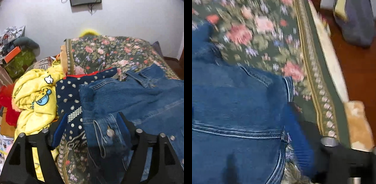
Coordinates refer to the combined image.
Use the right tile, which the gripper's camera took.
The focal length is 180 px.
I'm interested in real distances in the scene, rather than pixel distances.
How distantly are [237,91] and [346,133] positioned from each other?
0.20m

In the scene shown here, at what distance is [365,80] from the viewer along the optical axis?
3.679 ft

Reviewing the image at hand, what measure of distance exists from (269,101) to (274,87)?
2.4cm

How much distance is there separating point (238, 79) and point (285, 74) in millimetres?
128

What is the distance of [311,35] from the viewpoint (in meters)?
0.49

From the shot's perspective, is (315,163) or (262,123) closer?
(315,163)

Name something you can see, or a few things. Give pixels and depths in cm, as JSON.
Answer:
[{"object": "grey bag", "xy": [356, 12], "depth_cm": 117.7}, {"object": "floral bedspread", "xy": [242, 12], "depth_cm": 44.3}]

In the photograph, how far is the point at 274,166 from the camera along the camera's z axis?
0.23 meters

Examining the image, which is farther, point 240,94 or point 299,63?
point 299,63

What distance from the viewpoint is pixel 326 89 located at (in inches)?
14.60

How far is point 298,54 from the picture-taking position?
1.441 feet

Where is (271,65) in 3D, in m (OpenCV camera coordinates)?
(-0.028, -0.058, 0.397)

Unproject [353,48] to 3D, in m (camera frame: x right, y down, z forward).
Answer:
(0.527, -0.288, 1.259)

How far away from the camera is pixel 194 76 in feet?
0.88

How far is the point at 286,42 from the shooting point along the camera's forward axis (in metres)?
0.45

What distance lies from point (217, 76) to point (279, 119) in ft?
0.39

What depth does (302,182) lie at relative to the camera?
24.1cm

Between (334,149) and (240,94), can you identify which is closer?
(334,149)
